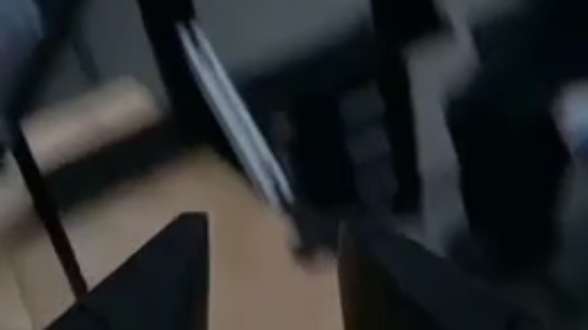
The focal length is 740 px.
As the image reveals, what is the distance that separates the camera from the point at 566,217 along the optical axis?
1.656m

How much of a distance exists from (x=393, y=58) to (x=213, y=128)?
0.198 meters

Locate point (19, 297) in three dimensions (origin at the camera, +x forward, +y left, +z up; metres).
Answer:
(0.525, 0.201, -0.096)

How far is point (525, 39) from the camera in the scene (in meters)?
1.329

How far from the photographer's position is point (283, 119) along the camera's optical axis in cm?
67.6

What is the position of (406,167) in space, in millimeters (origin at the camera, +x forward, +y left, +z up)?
(767, -112, -2)

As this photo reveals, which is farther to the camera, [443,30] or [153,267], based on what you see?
[443,30]

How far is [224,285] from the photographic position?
19.66 inches

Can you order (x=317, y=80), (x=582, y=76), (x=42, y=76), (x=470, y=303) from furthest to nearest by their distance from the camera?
1. (x=582, y=76)
2. (x=317, y=80)
3. (x=42, y=76)
4. (x=470, y=303)

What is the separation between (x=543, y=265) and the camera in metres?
1.572

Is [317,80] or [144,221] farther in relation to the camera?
[317,80]

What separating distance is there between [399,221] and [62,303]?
393mm

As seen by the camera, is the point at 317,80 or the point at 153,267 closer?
the point at 153,267

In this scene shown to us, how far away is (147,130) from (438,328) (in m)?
0.613

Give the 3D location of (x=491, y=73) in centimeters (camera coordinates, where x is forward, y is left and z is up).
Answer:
(129.2, -33.2, 15.7)

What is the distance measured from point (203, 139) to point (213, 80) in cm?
7.2

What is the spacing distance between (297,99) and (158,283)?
60.0 cm

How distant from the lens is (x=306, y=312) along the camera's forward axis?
465 millimetres

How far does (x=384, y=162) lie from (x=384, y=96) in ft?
0.229

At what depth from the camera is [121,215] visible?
0.592 m

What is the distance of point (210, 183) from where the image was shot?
1.992 feet

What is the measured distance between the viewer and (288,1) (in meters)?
3.002

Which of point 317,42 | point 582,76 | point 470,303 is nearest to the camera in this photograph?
point 470,303
